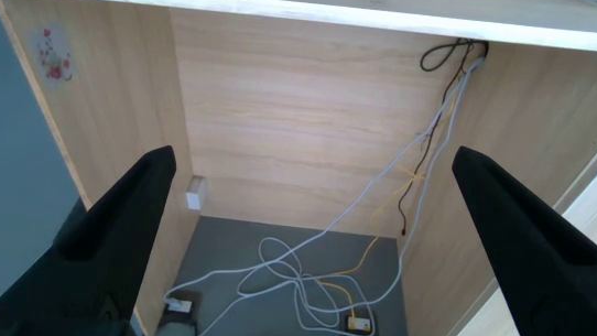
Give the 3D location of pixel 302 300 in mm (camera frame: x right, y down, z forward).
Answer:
(12, 416, 1147)

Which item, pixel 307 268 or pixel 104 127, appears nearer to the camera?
pixel 104 127

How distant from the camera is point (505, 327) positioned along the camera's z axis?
78.5cm

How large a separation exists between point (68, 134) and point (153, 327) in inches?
27.12

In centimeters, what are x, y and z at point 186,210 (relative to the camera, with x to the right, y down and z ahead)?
(-36.3, 14.1, 118.2)

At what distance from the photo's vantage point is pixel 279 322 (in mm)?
1103

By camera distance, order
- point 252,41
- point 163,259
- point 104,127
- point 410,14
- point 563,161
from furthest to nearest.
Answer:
1. point 163,259
2. point 252,41
3. point 104,127
4. point 563,161
5. point 410,14

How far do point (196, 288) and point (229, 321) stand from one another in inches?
6.01

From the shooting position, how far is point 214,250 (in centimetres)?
124.4

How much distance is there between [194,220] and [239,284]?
0.277m

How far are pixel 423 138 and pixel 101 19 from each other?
816 mm

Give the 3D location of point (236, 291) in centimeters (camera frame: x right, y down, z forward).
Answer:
(-19.8, 39.3, 115.8)

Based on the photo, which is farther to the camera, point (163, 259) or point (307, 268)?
point (307, 268)

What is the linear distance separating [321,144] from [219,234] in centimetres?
49.6

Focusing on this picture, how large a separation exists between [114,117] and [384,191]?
82.5 cm

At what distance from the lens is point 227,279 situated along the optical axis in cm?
118.1

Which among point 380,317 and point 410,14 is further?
point 380,317

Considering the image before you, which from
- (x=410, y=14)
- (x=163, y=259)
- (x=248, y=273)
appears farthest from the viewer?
(x=248, y=273)

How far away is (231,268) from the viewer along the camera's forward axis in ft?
3.952

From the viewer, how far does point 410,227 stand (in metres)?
1.202

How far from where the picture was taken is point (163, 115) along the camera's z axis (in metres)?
0.912

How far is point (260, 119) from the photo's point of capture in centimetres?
105.0

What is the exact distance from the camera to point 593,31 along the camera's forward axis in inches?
14.94
